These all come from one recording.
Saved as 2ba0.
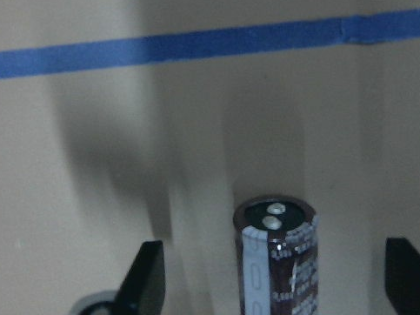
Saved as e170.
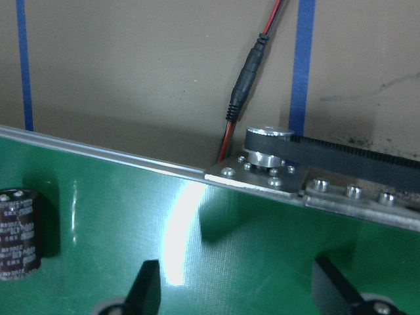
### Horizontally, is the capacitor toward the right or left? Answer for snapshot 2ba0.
right

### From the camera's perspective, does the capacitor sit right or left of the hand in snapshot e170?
left

